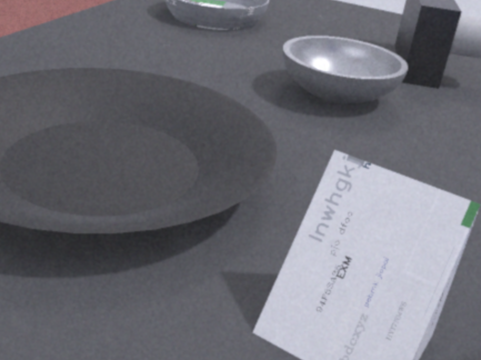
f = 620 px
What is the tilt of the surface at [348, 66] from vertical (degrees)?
46 deg
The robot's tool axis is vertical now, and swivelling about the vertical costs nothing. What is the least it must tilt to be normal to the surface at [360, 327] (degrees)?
54 deg
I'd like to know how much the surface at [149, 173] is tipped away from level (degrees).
0 deg
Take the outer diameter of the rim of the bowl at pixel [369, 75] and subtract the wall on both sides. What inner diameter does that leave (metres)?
0.074 metres
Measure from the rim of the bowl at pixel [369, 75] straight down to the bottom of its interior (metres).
0.024 metres
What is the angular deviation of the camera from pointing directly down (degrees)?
60 deg
